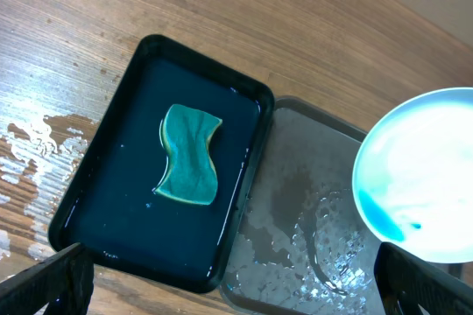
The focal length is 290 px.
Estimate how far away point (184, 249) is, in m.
0.34
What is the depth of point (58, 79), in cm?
33.7
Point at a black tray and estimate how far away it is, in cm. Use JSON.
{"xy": [120, 131], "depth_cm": 34.6}
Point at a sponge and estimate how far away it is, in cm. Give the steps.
Pixel: (187, 153)
Opposite edges: (184, 202), (192, 109)
Apparent size = √((192 − 184)² + (202 − 109)²) = 93 px
Physical size ≈ 11.3 cm
Distance = focal length × physical size / apparent size = 290 × 11.3 / 93 = 35.2 cm
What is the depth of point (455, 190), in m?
0.30
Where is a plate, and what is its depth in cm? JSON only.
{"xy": [444, 166], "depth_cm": 29.3}
